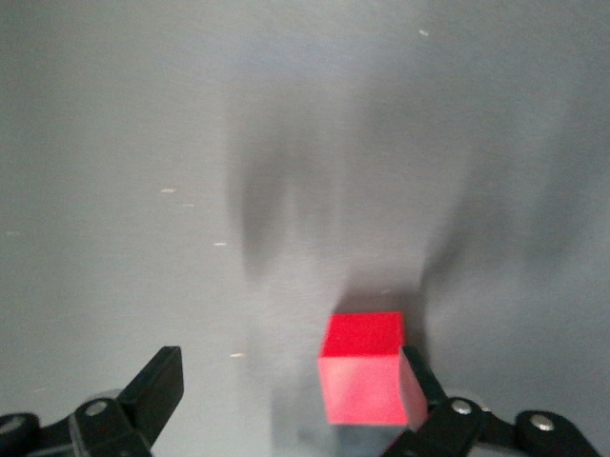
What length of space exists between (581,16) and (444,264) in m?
0.104

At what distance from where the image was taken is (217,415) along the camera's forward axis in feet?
0.725

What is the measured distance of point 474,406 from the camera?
103 millimetres

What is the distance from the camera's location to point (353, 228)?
0.557ft

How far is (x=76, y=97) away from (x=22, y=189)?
66mm

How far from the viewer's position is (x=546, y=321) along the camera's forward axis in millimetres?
164

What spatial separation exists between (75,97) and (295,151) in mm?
113

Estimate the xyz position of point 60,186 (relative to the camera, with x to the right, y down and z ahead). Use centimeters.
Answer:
(-13.2, -2.3, 19.5)

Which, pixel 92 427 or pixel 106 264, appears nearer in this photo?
pixel 92 427

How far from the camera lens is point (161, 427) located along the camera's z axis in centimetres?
13.1

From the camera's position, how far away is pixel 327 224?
0.172m

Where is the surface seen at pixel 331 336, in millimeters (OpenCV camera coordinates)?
(11, 49, 168)

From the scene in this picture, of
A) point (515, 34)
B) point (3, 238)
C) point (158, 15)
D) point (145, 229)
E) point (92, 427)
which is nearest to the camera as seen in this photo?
point (92, 427)

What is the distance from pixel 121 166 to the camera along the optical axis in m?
0.185

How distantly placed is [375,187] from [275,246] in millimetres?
56

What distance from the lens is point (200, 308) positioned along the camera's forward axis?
20.1cm

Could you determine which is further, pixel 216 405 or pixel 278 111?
pixel 216 405
